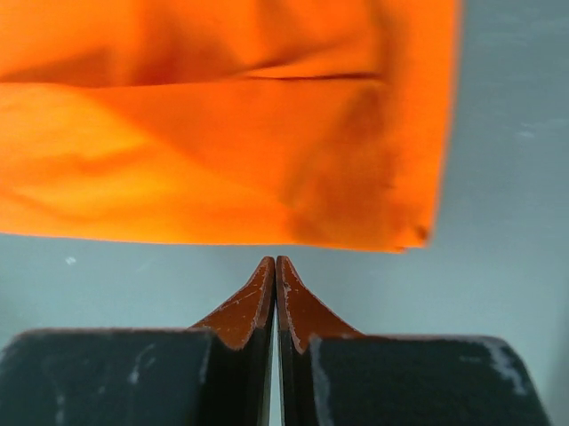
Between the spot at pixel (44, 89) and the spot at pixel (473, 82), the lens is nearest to the spot at pixel (473, 82).
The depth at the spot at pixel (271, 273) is 12 cm.
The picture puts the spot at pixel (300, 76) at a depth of 12 cm.
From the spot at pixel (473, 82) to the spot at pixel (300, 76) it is 6 cm.
